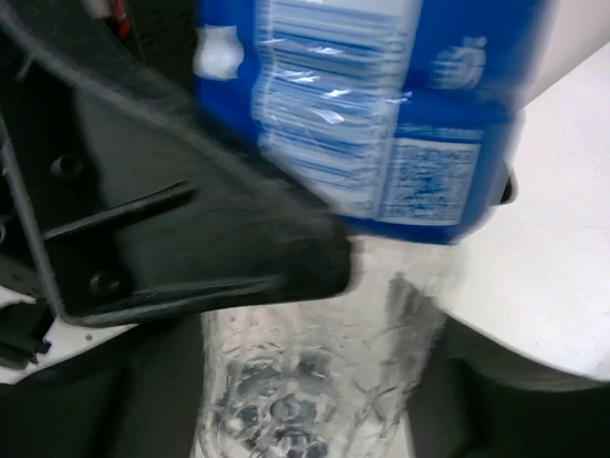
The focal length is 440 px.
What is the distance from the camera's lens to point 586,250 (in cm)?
43.9

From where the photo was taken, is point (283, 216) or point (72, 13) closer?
point (283, 216)

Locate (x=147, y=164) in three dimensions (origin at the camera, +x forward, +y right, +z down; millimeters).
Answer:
(94, -33, -14)

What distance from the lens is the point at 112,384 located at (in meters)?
0.076

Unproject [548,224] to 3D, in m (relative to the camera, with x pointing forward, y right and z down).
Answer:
(0.488, 0.279, -0.005)

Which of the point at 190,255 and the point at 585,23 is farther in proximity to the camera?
the point at 585,23

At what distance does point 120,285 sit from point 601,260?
46.4 centimetres

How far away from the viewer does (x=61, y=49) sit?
96mm

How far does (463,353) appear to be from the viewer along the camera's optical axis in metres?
0.083

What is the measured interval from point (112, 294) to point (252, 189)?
2.11 inches

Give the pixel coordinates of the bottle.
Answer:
(309,384)

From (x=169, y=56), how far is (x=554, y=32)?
63.1cm

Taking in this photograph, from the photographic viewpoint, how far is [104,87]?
0.091 meters

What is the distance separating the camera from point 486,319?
0.477 m

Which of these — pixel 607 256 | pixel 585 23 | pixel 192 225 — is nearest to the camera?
pixel 192 225

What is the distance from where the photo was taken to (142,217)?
3.91 inches

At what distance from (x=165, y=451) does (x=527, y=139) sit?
2.021 feet

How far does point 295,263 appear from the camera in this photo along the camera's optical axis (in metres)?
0.074
